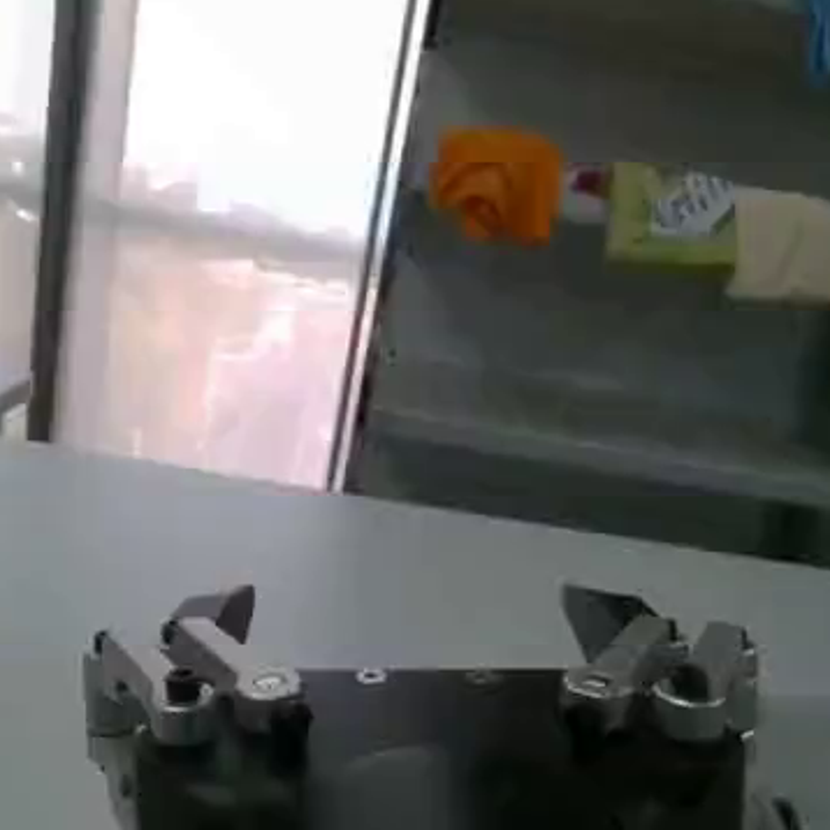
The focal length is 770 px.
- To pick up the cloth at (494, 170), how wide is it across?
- 18.6cm.
